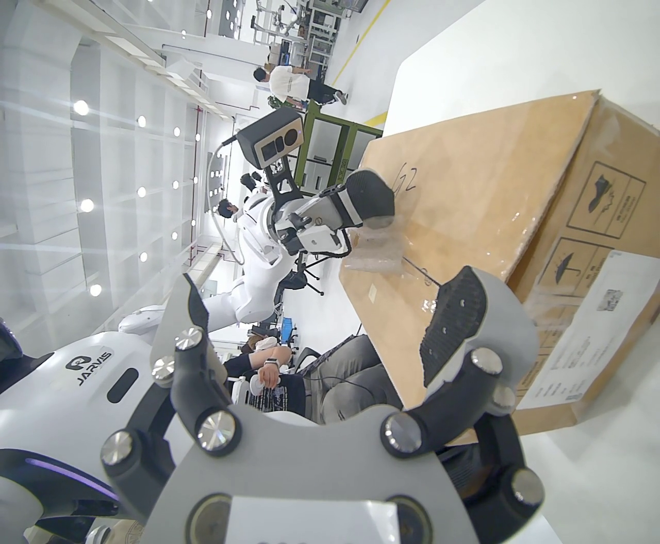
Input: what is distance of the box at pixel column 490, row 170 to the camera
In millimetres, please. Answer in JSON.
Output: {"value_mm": 146}
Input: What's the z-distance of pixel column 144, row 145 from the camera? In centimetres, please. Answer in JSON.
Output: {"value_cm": 478.6}
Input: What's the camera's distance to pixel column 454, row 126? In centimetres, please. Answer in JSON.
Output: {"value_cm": 18.6}
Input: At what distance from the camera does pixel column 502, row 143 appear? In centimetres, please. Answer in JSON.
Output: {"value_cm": 14.0}
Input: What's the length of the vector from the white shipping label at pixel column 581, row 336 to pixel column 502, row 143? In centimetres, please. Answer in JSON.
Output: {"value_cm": 14.1}
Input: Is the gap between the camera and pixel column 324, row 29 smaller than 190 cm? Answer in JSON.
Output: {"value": false}
